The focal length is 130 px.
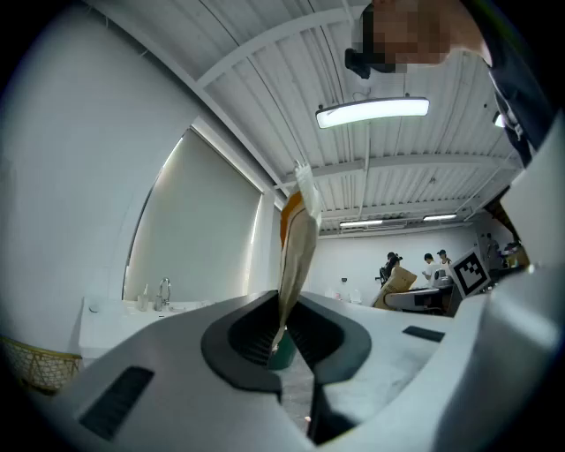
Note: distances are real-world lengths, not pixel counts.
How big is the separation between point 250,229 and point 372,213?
3217 mm

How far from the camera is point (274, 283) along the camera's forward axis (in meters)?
2.745

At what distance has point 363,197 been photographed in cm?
257.7

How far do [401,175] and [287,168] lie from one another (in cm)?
232.9

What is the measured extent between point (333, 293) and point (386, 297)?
469.8 centimetres

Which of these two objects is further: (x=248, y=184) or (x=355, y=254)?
(x=355, y=254)

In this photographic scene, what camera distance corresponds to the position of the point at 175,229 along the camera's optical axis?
108.5cm

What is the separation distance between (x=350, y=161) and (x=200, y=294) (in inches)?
114.34

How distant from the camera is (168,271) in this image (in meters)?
0.973

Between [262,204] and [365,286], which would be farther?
[365,286]

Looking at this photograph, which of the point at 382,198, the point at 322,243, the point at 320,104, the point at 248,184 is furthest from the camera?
the point at 322,243

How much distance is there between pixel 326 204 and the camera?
3513 mm

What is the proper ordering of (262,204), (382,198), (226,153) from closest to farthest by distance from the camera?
(226,153) < (262,204) < (382,198)

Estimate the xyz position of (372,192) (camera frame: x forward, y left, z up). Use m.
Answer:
(2.757, -2.135, 0.820)

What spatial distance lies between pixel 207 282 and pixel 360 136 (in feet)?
9.171

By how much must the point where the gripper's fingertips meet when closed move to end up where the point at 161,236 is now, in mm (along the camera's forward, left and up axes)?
(842, 1100, -33)

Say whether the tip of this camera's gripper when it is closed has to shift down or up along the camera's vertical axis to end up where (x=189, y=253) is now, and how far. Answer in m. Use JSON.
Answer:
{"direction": "down", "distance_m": 0.228}

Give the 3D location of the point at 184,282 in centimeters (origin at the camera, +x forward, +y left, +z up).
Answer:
(110.5, 98.1, -56.7)

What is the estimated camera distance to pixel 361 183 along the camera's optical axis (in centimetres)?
249.7

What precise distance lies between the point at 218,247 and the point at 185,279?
54.3 cm

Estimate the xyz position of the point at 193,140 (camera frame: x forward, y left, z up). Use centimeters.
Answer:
(124.4, 105.1, 101.7)

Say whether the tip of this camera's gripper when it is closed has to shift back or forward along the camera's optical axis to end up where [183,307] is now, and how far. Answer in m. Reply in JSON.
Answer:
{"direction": "forward", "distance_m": 0.751}

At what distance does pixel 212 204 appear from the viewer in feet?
4.981

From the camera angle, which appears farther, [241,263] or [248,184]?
[248,184]

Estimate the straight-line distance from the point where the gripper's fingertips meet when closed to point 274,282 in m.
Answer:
2.890

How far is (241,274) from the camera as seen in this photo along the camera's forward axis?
1.882 m

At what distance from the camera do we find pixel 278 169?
237.1 cm
